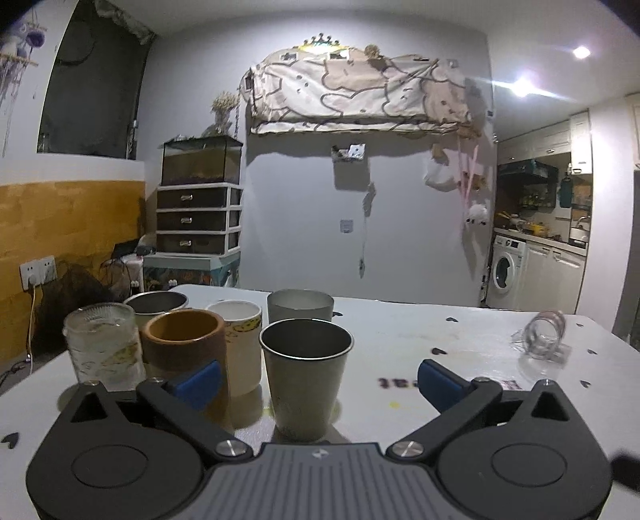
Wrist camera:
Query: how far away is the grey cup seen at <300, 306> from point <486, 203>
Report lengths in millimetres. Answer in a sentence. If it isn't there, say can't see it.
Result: Between point <486, 203> and the grey cup seen at <300, 306>, the distance is 1149mm.
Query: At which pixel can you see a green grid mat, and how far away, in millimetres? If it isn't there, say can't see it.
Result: can't see it
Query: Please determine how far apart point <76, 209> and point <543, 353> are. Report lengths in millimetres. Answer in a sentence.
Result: The 3D distance between point <76, 209> and point <543, 353> comes to 1431mm.
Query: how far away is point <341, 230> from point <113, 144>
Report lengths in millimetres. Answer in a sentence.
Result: The distance of point <113, 144> from point <341, 230> is about 1151mm.
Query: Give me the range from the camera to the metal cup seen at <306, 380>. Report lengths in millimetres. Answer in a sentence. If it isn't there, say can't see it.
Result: The range from the camera to the metal cup seen at <306, 380> is 230mm.
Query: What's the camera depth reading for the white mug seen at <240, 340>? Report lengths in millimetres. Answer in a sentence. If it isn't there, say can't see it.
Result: The camera's distance to the white mug seen at <240, 340> comes out to 292mm.
